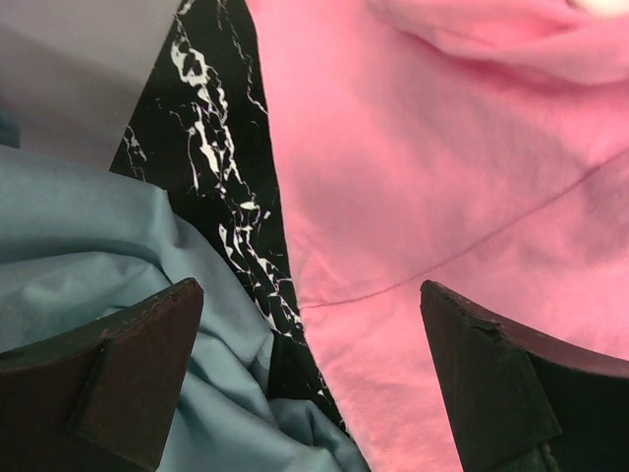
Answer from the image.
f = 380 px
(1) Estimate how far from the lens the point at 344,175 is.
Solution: 0.183 meters
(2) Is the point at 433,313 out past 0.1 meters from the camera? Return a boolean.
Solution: True
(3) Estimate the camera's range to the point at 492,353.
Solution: 0.092 meters
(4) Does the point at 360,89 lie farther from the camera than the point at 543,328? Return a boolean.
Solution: True
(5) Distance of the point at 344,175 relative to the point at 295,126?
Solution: 0.039 meters
